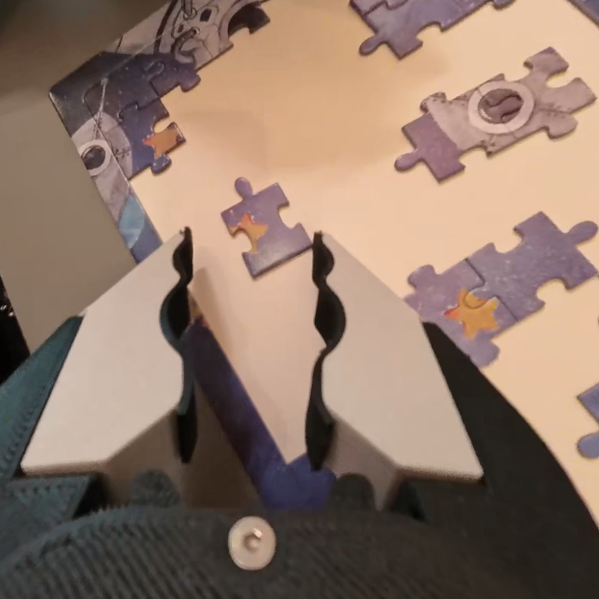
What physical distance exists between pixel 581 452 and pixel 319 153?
0.14m

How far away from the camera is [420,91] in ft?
0.53

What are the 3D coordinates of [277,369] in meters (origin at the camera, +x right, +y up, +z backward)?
(-0.010, -0.025, -0.151)

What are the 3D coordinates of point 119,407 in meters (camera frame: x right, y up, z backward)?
(-0.033, -0.019, -0.069)

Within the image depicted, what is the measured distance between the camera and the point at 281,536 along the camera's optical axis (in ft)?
0.17

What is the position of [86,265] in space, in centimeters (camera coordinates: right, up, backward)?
(-9.6, 1.6, -16.3)

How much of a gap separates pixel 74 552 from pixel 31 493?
0.59 inches

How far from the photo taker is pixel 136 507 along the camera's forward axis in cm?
5.6

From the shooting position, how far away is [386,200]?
0.512ft

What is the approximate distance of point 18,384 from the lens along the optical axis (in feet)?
0.23

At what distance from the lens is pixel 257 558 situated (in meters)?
0.06

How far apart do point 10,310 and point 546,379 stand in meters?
0.28

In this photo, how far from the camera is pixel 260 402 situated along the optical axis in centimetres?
15.0

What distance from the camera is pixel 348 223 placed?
15.6cm

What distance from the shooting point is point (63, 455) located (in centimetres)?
6.1
